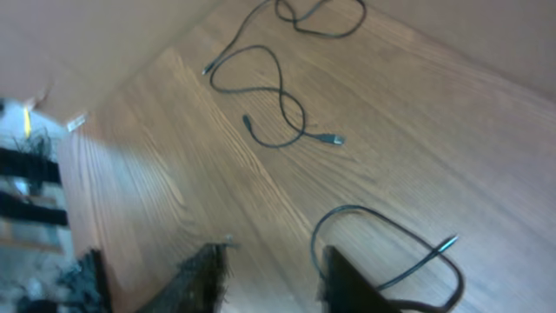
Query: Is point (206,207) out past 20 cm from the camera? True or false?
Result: True.
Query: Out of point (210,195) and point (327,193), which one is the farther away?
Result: Point (210,195).
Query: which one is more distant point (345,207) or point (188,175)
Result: Point (188,175).
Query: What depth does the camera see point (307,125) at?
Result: 51.1 cm.
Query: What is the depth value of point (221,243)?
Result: 47.3 cm.
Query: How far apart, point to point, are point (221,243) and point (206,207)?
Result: 7.6 cm.
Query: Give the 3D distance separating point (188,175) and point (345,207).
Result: 31.1 cm.
